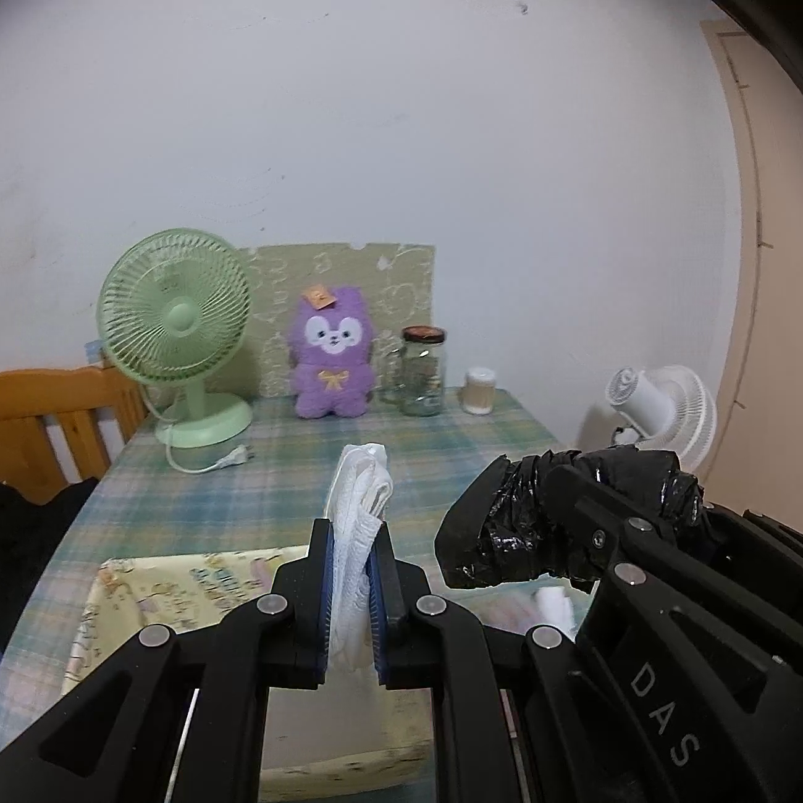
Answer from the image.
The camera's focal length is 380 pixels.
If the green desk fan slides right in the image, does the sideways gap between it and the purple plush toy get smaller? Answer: yes
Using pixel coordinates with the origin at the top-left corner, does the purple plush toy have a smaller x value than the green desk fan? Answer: no
